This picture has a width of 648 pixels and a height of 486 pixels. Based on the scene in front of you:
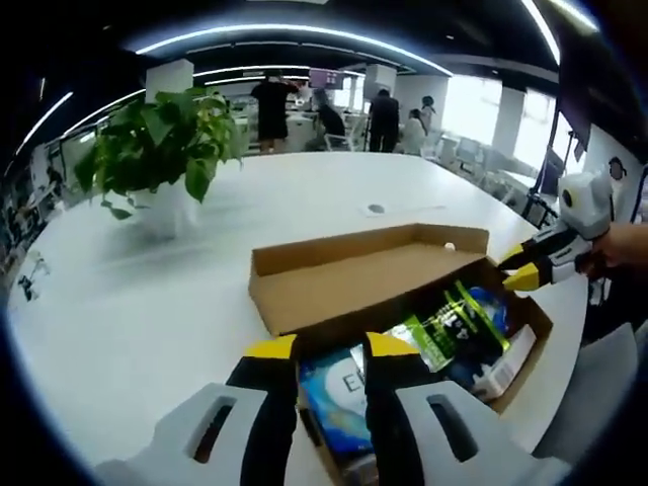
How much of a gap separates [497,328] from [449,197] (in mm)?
573

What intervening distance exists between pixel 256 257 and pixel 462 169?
4.97 m

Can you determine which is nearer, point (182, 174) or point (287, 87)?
point (182, 174)

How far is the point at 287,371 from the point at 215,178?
0.73 metres

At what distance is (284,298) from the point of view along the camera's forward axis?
0.692 ft

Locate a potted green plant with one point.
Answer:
[151,152]

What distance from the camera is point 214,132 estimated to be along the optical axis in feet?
1.10

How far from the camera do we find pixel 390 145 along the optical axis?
9.370 ft

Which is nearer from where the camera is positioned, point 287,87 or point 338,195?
point 338,195

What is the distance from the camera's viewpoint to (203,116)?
0.31 metres

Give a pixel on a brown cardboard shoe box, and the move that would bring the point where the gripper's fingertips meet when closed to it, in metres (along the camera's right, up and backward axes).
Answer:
(335,295), offset (0.006, -0.003, -0.085)

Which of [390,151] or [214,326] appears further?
[390,151]

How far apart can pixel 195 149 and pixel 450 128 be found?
18.683ft

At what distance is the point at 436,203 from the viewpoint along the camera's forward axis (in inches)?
23.67

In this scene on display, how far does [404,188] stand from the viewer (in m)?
0.67

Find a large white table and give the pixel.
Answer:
(151,304)

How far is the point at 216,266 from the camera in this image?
12.42 inches

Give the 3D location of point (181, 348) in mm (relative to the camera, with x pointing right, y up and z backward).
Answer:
(-187, -134, -192)

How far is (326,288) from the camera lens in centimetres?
23.0

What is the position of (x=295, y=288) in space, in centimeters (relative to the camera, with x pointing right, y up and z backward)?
(-4.2, -5.3, -23.8)
